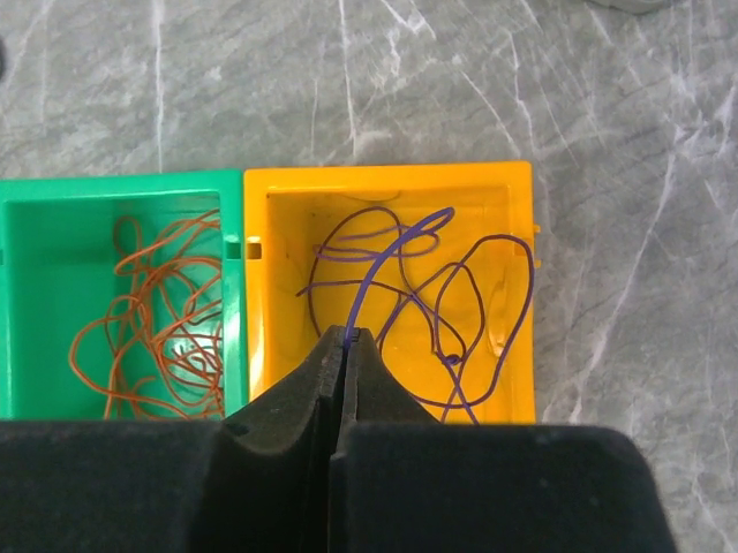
From where the picture was taken, the surface at (x=324, y=92) is about 29 centimeters away.
From where the picture was taken, the surface at (x=657, y=431) is about 27 centimeters away.
From where the picture was taken, the surface at (x=475, y=65) is about 28 centimeters away.
From where the picture was taken, the surface at (x=158, y=141) is about 30 centimeters away.
